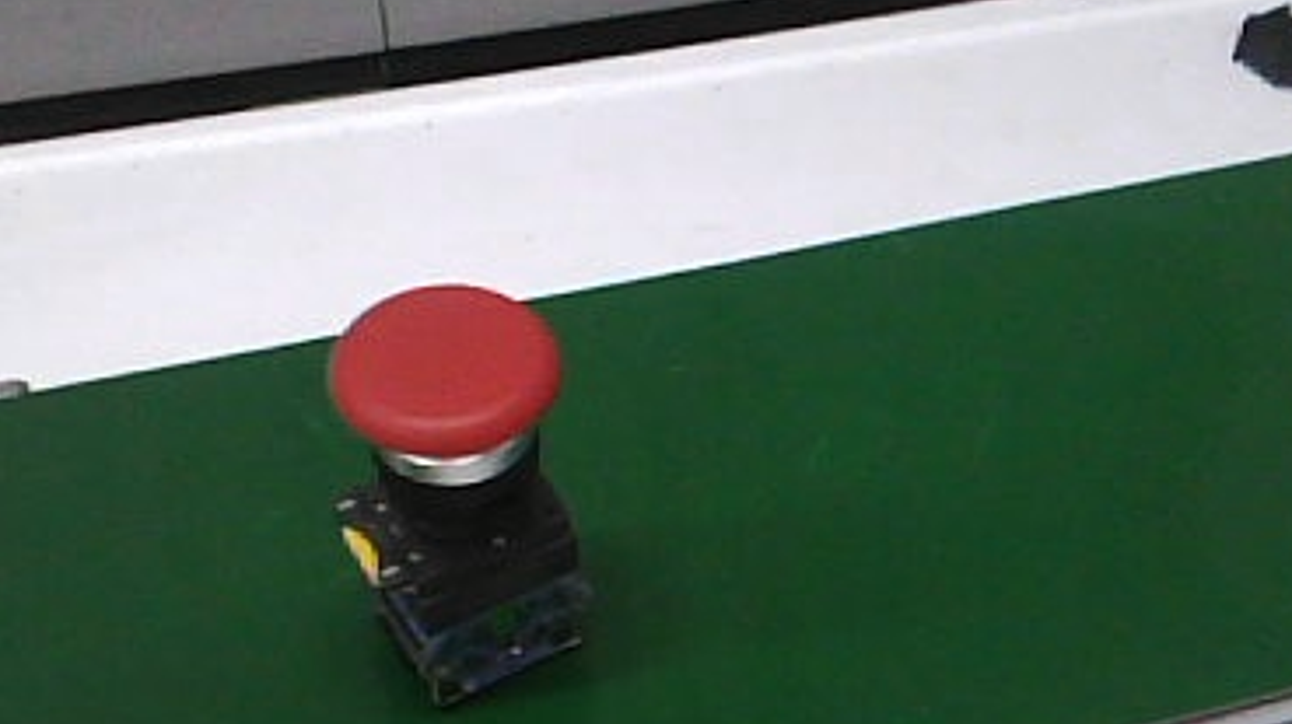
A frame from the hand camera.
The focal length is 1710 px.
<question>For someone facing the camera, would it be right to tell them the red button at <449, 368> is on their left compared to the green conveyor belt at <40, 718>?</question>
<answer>Yes</answer>
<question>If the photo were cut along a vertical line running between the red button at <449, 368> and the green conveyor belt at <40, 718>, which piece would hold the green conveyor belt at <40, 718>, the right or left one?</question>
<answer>Left</answer>
